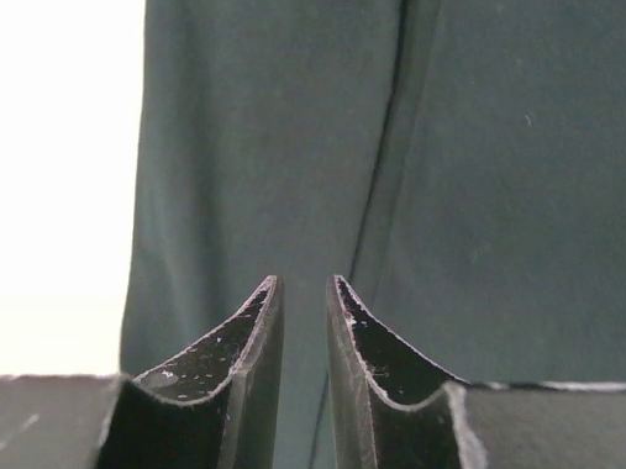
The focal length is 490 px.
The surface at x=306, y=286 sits 22 cm from the camera.
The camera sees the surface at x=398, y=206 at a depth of 20 cm.
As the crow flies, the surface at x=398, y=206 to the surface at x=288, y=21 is 9 cm.
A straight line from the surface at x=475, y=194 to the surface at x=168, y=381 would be 15 cm long.
